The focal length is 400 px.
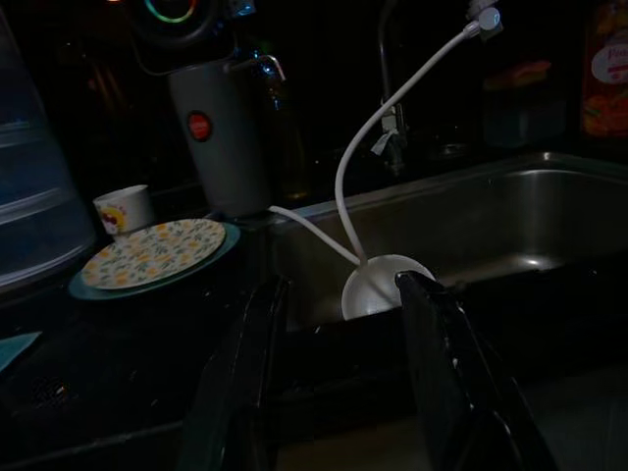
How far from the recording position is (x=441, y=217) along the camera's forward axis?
681 mm

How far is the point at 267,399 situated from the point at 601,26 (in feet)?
2.410

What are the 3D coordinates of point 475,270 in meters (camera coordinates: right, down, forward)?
(0.284, 0.066, 0.711)

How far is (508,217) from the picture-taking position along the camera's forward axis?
2.249 feet

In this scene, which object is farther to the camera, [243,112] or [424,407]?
[243,112]

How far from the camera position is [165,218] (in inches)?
27.82

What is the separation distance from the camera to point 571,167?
24.53 inches

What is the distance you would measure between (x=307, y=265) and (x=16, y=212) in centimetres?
41.7

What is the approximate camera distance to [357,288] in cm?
63.9

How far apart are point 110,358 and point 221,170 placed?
13.25 inches

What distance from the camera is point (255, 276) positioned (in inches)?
16.89

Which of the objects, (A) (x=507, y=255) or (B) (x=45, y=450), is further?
(A) (x=507, y=255)

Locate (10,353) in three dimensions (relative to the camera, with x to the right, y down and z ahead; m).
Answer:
(-0.287, 0.113, 0.368)

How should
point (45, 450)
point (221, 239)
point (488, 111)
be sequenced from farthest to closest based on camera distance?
point (488, 111), point (221, 239), point (45, 450)

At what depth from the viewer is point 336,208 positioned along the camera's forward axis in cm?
66.1

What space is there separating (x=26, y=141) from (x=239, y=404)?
66.1cm

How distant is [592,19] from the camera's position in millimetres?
577

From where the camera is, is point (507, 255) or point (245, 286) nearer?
point (245, 286)

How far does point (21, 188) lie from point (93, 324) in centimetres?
28.9

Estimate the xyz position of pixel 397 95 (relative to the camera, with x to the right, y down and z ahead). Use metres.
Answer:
(0.115, -0.196, 0.562)

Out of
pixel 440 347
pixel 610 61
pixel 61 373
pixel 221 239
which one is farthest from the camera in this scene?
pixel 610 61

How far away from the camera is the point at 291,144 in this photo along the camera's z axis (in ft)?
2.138

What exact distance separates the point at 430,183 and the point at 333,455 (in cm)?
49.5
